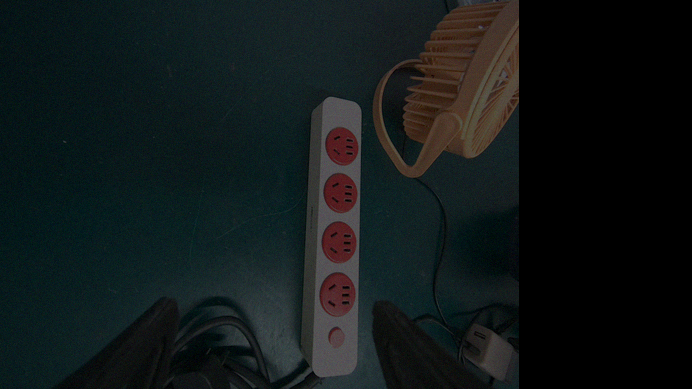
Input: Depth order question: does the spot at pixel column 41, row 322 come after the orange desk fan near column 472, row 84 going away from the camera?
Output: yes
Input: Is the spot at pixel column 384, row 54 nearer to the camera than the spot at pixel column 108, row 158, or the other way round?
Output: the spot at pixel column 108, row 158
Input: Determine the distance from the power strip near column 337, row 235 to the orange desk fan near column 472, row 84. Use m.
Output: approximately 0.156 meters
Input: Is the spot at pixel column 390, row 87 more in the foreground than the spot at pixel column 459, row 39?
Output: no
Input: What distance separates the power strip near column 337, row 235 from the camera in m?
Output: approximately 0.199 meters
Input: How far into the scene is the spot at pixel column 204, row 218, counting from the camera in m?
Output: approximately 0.210 meters
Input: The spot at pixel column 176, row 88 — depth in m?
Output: approximately 0.215 meters
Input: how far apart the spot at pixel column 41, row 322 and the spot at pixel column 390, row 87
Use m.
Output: approximately 0.406 meters
